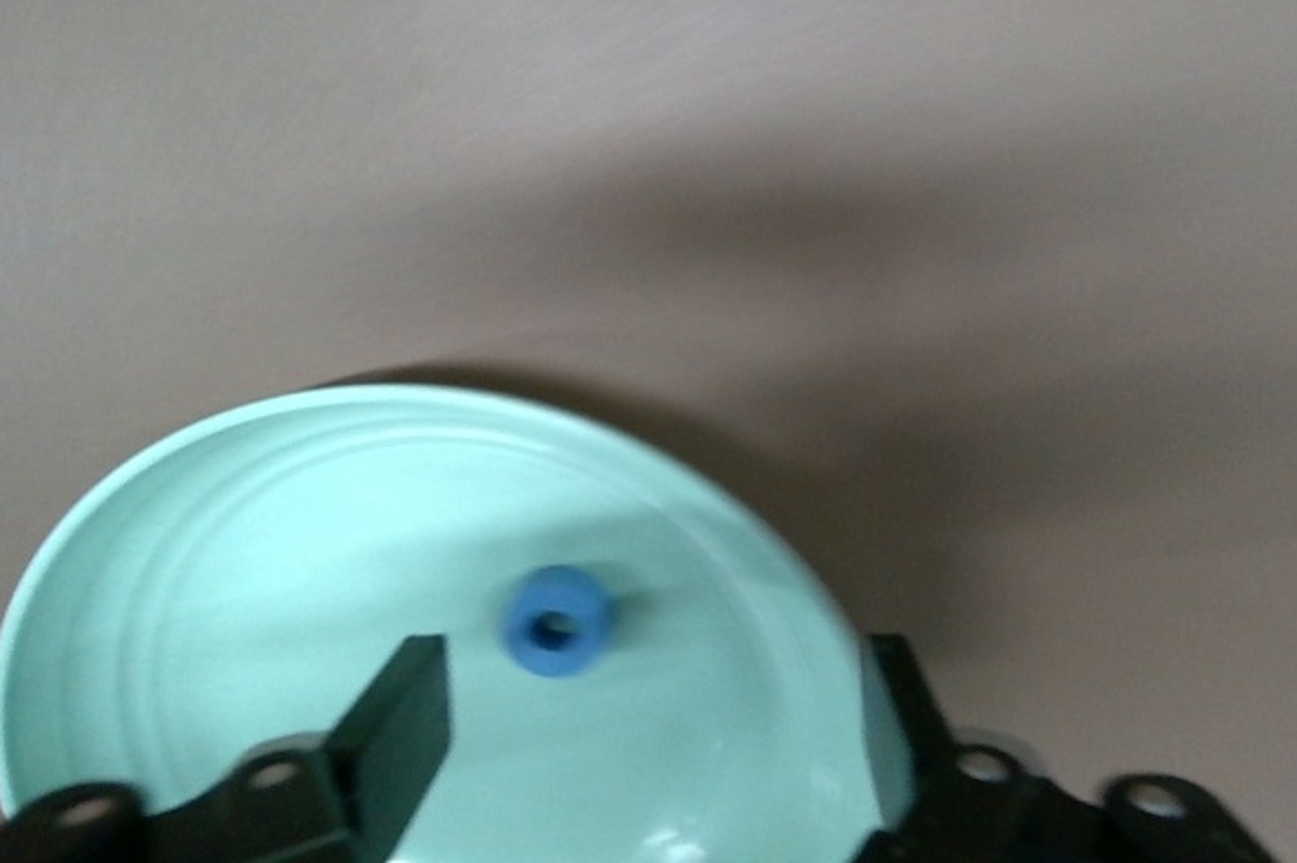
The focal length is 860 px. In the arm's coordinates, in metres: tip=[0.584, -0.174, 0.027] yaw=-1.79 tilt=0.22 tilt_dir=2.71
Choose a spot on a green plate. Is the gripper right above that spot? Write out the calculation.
Green plate: at (131, 552)
Where the gripper would land: (668, 594)
Offset right in the picture ≈ -0.113 m
Offset up in the picture ≈ 0.014 m
Picture right, in the arm's axes = (cos(yaw), sin(yaw)) = (cos(-1.79), sin(-1.79)) = (-0.217, -0.976)
Picture up, in the arm's axes = (-sin(yaw), cos(yaw)) = (0.976, -0.217)
Move = offset right × picture right + offset up × picture up = -0.113 × (-0.217, -0.976) + 0.014 × (0.976, -0.217) = (0.038, 0.107) m
Target = tip + move = (0.584, -0.174) + (0.038, 0.107) = (0.622, -0.067) m
Distance to move = √(0.038² + 0.107²) = 0.114 m
Lined up (within 0.02 m)? 0.114 ≥ 0.02, so no
